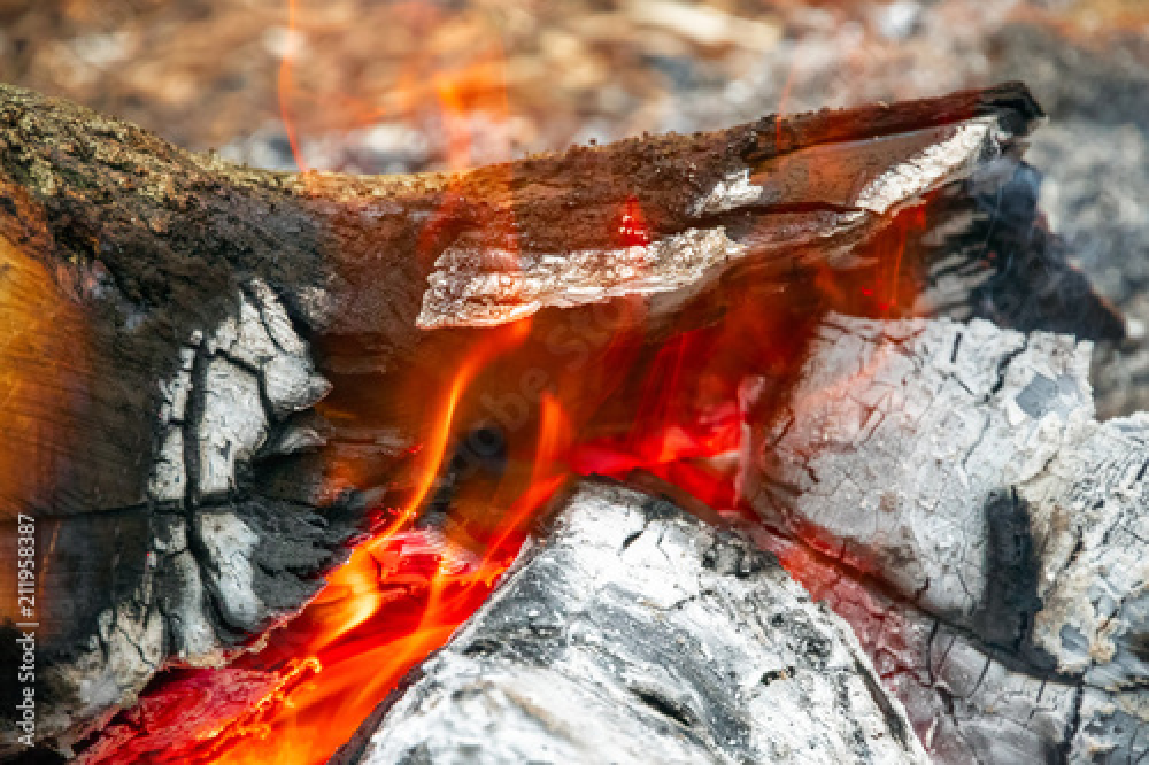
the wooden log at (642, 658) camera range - 16 cm
